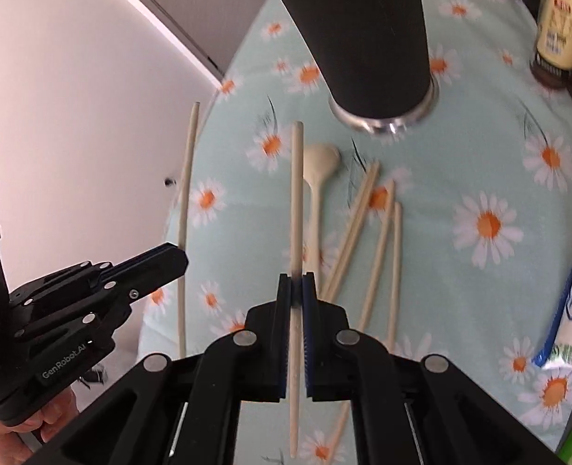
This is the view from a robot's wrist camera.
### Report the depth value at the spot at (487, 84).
Roughly 21.0 centimetres.

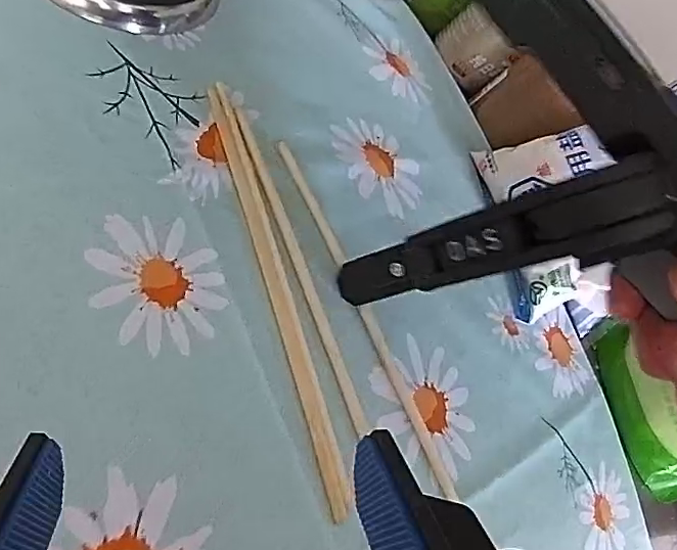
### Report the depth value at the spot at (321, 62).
Roughly 34.4 centimetres.

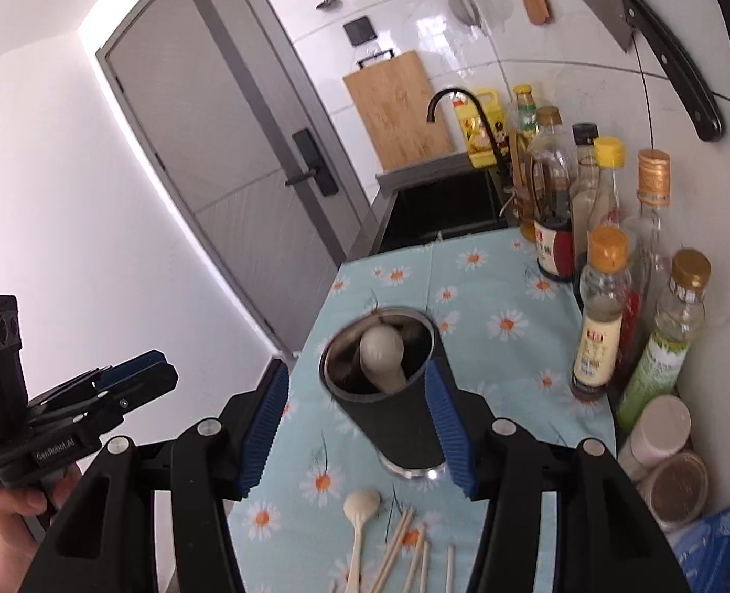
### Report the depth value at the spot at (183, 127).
Roughly 108.8 centimetres.

